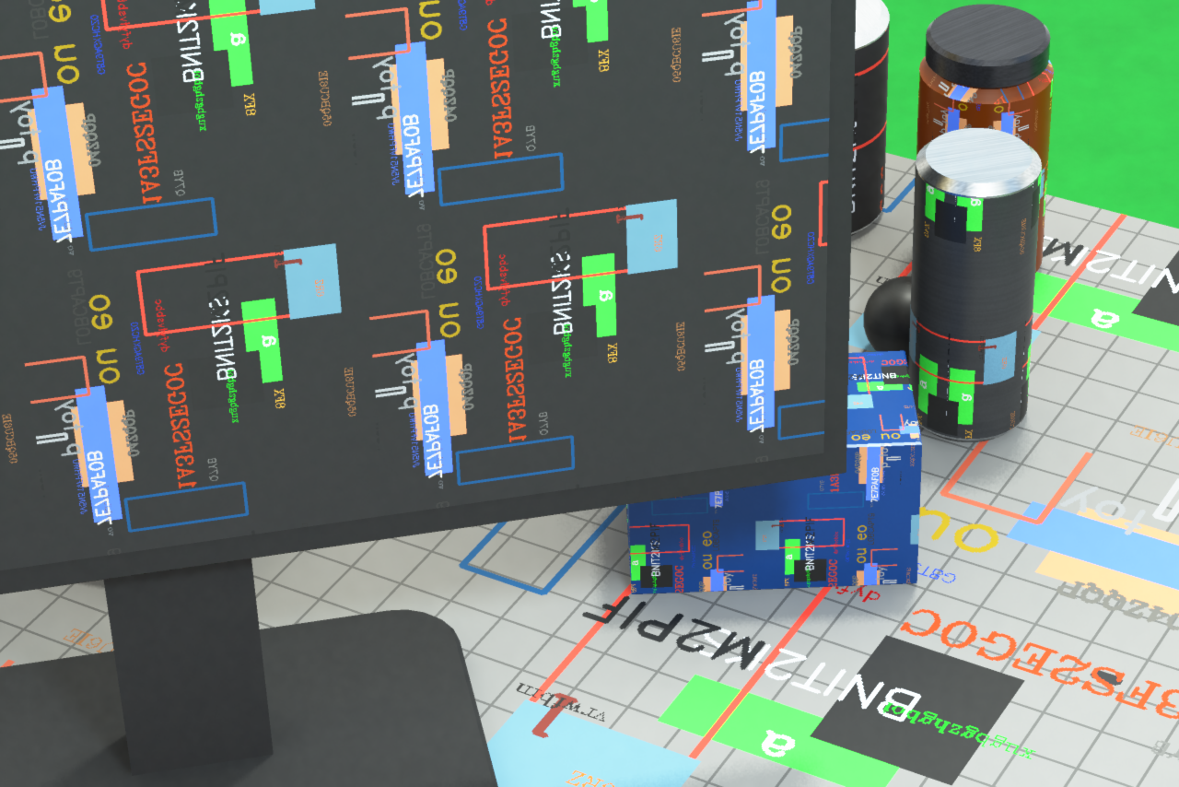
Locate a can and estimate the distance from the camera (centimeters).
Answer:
(973, 283), 140.4 centimeters

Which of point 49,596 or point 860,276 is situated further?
point 860,276

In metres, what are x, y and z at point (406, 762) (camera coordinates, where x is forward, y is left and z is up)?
(1.281, 0.071, -0.143)

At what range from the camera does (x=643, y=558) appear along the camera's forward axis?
4.480ft

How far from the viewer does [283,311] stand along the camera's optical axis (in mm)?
1160

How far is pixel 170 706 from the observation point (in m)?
1.264

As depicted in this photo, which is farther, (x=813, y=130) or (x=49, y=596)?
(x=49, y=596)

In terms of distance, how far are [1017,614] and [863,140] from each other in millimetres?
297

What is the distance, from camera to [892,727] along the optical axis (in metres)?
1.305

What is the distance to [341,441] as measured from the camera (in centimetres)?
119.7

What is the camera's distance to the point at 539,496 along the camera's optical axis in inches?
48.39

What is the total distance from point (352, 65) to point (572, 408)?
16.9 centimetres

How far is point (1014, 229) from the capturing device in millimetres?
1393

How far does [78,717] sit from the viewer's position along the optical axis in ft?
4.293

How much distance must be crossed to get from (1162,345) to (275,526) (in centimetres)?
48.9

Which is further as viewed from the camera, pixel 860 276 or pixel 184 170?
pixel 860 276

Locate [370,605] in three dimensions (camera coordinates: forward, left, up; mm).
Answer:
(1376, 91, -88)

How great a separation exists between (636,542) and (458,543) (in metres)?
0.089
